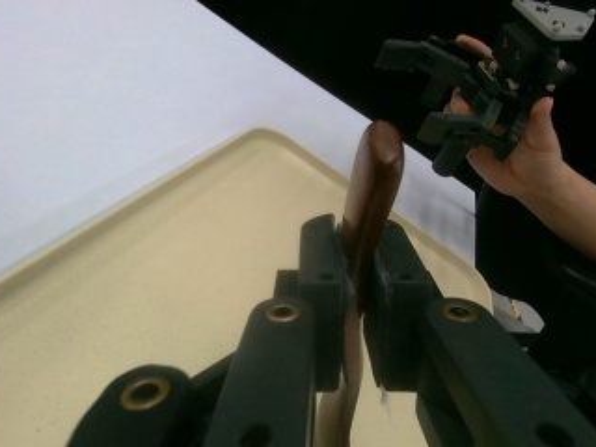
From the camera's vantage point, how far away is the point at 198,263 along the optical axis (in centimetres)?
24.4

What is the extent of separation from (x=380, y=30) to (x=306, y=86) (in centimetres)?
70.1

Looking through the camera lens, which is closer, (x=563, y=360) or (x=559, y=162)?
(x=559, y=162)

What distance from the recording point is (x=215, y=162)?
0.318 m

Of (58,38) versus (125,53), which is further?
(125,53)

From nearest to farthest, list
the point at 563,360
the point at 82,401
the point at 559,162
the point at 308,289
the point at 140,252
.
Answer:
the point at 308,289
the point at 82,401
the point at 140,252
the point at 559,162
the point at 563,360

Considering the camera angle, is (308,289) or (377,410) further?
(377,410)

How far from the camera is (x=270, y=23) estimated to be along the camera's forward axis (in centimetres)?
123.6

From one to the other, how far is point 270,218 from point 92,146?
0.132m

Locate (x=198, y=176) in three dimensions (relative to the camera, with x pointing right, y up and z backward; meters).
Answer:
(-0.073, 0.035, -0.298)

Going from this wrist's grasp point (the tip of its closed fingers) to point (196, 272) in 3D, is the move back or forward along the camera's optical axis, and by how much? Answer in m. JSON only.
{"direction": "forward", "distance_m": 0.125}

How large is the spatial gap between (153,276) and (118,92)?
0.620 feet

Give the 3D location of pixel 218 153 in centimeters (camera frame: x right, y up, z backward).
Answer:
(-6.2, 5.5, -31.9)

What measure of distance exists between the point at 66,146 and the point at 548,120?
1.200 ft

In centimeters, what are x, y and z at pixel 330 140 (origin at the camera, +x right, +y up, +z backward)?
(3.8, 9.5, -46.6)

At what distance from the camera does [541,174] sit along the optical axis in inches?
14.80

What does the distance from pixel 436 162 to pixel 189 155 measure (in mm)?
248

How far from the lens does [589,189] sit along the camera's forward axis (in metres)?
0.394

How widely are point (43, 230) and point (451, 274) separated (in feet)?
1.072

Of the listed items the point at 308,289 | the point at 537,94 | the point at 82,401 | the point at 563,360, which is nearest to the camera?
the point at 308,289

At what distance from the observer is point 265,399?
52 mm

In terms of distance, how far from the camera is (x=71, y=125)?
0.279m

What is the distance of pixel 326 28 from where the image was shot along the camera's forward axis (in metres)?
1.174

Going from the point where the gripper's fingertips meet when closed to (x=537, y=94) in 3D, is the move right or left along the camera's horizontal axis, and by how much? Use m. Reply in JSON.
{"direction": "right", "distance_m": 0.183}

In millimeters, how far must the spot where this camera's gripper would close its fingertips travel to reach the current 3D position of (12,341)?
146

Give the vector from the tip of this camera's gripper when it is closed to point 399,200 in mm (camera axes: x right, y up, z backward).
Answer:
(99, 33, -331)

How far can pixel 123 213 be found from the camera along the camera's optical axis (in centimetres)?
23.2
